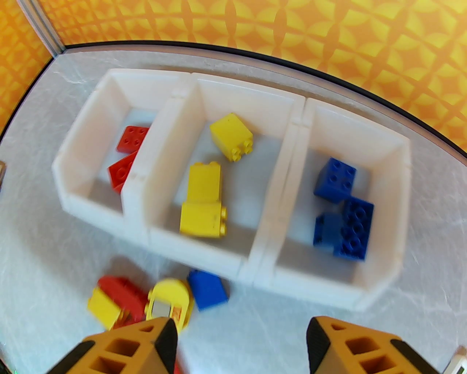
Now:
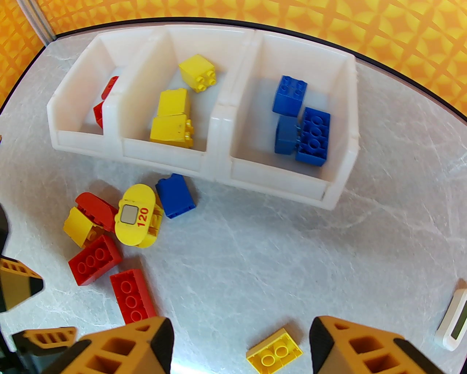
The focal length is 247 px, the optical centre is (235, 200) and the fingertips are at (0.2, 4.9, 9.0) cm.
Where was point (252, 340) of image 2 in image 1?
out of view
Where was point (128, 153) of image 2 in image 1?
[155, 242]
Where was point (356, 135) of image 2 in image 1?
[402, 252]
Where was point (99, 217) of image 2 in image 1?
[127, 305]
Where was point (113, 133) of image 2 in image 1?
[137, 222]
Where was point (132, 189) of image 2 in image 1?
[163, 284]
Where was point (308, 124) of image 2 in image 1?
[351, 218]
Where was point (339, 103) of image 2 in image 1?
[385, 195]
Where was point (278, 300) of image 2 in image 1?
out of view
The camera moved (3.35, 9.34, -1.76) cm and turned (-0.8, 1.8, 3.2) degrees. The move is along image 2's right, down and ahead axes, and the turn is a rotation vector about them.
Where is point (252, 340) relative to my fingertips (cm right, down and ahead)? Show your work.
Match in image 1: out of view, so can't triangulate
Estimated depth ≈ 22.2 cm
Right of the camera ≈ 1.7 cm
Down from the camera ≈ 14.4 cm
From the fingertips = (right, down, depth) − fingertips = (1.7, 14.4, 22.2) − (0.2, 4.9, 9.0) = (1.5, 9.5, 13.2) cm
Would closing now pinch that exact spot? no
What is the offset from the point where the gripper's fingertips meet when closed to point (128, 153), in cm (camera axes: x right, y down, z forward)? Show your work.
Match in image 1: (155, 242)
Lens distortion: too large to triangulate
Estimated depth ≈ 24.0 cm
Right of the camera ≈ -11.4 cm
Down from the camera ≈ -5.0 cm
From the fingertips = (right, down, depth) − fingertips = (-11.4, -5.0, 24.0) − (0.2, 4.9, 9.0) = (-11.6, -9.9, 15.0) cm
Would closing now pinch that exact spot? no
